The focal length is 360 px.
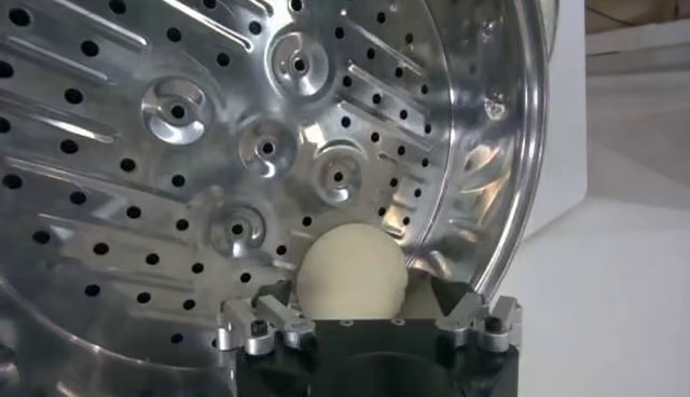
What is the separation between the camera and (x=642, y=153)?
0.729 metres

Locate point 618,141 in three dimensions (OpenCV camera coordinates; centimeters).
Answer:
(61.5, -14.3, 79.9)

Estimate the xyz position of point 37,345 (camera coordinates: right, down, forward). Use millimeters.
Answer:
(-154, 70, 175)

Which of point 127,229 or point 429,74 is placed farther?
point 429,74

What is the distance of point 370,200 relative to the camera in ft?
0.828

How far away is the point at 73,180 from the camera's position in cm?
17.0

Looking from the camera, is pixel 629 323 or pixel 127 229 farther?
pixel 629 323

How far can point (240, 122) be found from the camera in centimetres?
19.9

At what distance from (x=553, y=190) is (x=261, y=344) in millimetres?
593

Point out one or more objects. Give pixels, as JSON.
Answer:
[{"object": "baozi", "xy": [350, 275]}]

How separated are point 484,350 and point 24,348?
0.214 meters

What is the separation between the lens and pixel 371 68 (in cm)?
22.9

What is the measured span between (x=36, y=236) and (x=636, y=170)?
87.6 centimetres

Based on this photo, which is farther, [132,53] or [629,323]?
[629,323]

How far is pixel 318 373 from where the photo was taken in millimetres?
132

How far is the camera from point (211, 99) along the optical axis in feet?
0.619

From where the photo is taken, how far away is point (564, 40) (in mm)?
514

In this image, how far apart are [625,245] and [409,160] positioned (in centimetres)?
45.8
